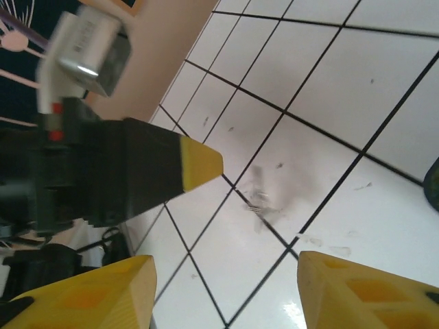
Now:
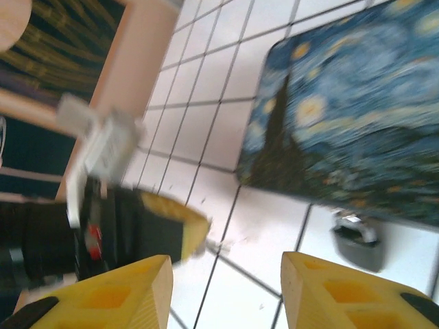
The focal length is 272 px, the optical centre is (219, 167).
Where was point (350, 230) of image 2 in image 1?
out of view
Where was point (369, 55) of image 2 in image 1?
out of view
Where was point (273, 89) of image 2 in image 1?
out of view
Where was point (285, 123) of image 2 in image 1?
out of view
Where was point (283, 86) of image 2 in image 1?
out of view
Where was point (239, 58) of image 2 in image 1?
out of view
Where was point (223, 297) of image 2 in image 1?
[286, 306]
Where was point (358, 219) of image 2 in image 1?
out of view
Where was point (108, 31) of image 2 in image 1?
out of view
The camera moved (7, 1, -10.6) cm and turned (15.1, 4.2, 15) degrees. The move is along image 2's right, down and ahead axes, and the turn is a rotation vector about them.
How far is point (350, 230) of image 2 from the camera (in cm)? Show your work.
Match in image 1: out of view, so can't triangulate
Depth by eye ≈ 18.5 cm
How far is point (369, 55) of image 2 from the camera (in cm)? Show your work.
Match in image 1: out of view, so can't triangulate
Depth by eye ≈ 16.0 cm
